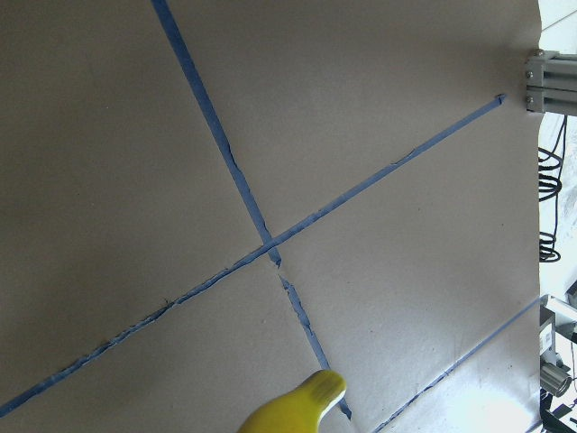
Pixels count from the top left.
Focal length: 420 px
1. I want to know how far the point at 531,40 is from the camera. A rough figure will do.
approx. 492 millimetres
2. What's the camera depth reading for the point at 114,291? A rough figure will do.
approx. 359 millimetres
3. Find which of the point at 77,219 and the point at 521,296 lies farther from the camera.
the point at 521,296
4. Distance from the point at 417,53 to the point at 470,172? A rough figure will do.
approx. 178 millimetres
